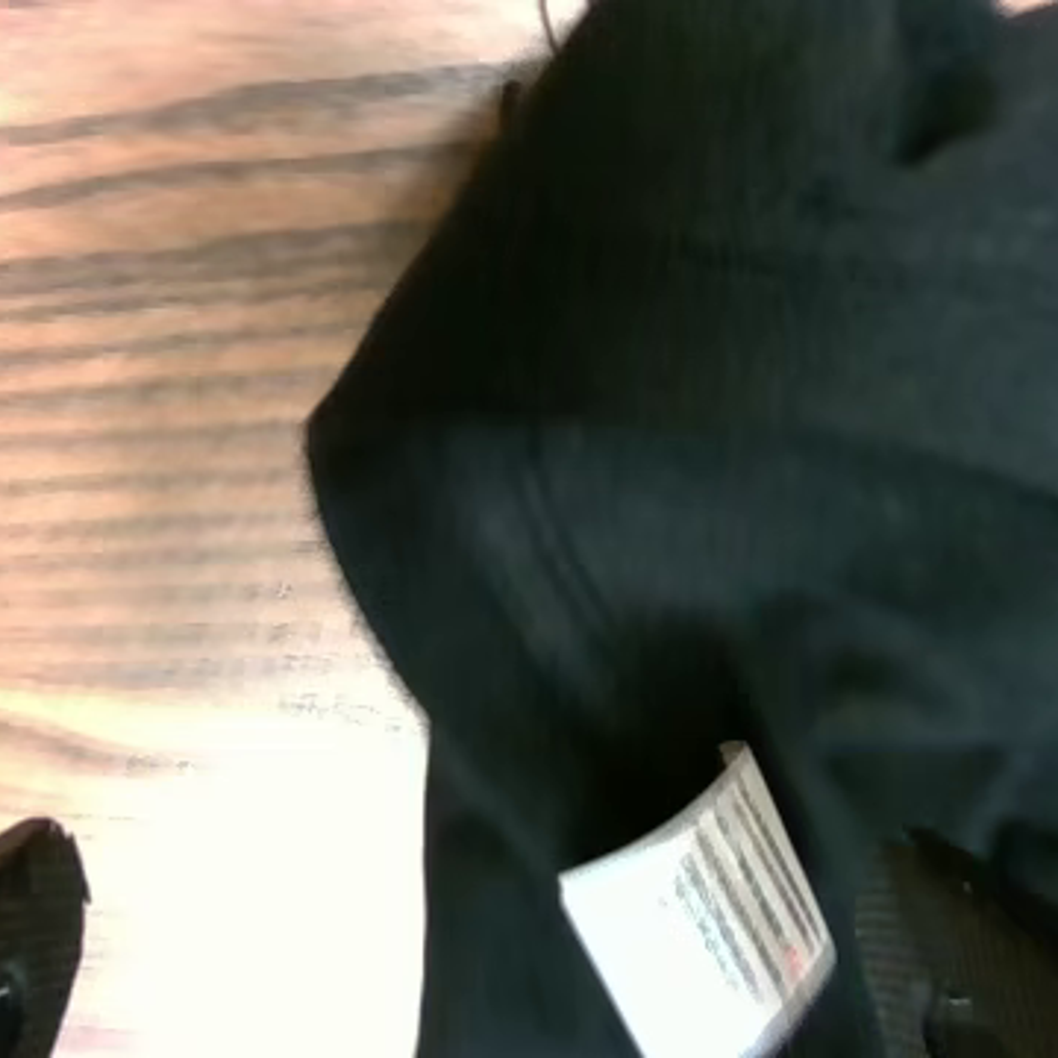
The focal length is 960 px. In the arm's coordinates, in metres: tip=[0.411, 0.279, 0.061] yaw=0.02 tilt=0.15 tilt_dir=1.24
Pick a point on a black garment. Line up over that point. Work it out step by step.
Black garment: at (868, 424)
Going straight down, the gripper lands at: (450, 607)
Gap right in the picture ≈ 0.068 m
Gap up in the picture ≈ 0.034 m
Picture right, in the arm's axes = (cos(yaw), sin(yaw)) = (cos(0.02), sin(0.02)) = (1.000, 0.020)
Picture up, in the arm's axes = (-sin(yaw), cos(yaw)) = (-0.020, 1.000)
Move = gap right · picture right + gap up · picture up = 0.068 · (1.000, 0.020) + 0.034 · (-0.020, 1.000) = (0.067, 0.035) m
Target = tip + move = (0.411, 0.279) + (0.067, 0.035) = (0.478, 0.314) m
Length of the move = √(0.067² + 0.035²) = 0.076 m
Lined up already (within 0.02 m)? 0.076 ≥ 0.02, so no
